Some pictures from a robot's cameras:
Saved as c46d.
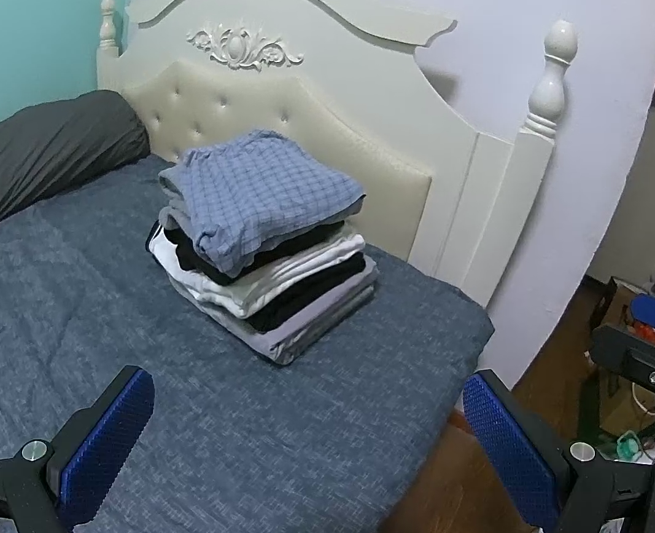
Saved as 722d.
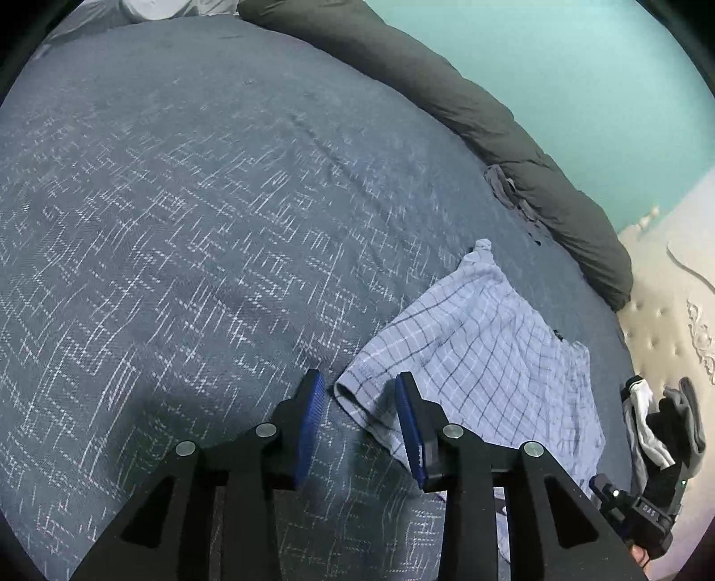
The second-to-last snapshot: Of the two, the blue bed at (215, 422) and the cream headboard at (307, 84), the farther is the cream headboard.
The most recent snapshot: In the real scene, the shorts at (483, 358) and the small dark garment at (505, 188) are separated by 55.3 cm, point to point.
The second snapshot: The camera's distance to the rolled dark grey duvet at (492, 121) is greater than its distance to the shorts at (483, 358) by 39.9 cm.
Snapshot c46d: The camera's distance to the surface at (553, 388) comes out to 122.6 cm.
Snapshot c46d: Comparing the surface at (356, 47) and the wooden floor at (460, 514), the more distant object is the wooden floor at (460, 514).
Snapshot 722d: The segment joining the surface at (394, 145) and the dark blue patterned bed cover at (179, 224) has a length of 29.3 cm.
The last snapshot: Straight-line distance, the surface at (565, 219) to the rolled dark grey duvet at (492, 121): 40.4 cm.
